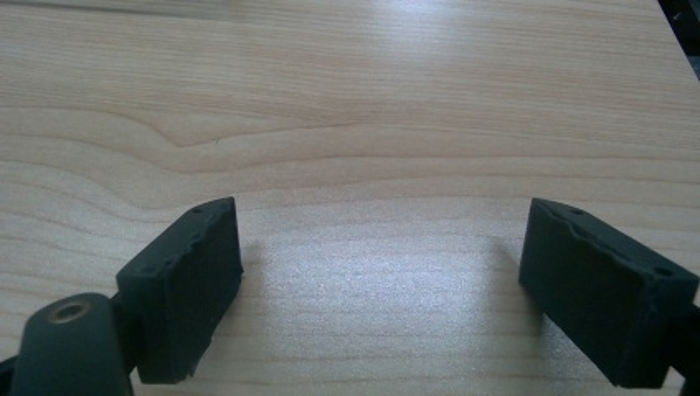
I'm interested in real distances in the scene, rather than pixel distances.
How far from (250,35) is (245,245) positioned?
95 mm

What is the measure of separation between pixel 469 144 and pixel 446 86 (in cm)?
2.8

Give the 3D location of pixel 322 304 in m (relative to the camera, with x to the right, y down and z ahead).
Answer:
(-0.007, 0.030, 0.100)

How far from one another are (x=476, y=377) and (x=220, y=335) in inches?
2.68

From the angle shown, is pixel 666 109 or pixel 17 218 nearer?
pixel 17 218

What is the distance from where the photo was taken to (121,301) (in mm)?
60

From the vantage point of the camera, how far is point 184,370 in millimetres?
65

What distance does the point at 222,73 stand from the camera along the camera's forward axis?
142mm

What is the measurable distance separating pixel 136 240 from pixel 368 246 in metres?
0.071

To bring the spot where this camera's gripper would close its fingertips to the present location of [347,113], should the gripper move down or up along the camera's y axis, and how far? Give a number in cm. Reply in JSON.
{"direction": "up", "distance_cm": 3.8}

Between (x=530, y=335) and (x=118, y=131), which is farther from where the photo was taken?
(x=118, y=131)

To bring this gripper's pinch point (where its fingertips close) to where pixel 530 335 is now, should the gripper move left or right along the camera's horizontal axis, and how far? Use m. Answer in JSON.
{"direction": "right", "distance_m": 0.041}

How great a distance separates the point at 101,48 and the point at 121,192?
0.243ft

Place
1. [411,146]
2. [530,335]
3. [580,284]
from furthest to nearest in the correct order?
[411,146]
[530,335]
[580,284]

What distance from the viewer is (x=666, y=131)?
0.132 metres

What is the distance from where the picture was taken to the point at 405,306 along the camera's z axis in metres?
0.100

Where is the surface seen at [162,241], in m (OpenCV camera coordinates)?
(-0.036, 0.009, 0.069)

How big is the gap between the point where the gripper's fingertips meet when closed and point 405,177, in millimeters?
18

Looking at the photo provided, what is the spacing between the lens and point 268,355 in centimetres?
9.4

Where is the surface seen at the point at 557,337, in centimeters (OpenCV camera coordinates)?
(5.7, 3.8, 9.7)

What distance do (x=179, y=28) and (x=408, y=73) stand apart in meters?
0.101

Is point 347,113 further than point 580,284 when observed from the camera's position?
Yes

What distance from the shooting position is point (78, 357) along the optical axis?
0.048m

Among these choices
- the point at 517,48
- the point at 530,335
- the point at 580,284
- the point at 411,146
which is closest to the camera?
the point at 580,284

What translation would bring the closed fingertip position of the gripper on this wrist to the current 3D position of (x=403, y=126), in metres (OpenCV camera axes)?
(0.011, -0.032, 0.018)

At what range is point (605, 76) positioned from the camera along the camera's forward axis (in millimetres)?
144

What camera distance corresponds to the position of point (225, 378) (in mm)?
91
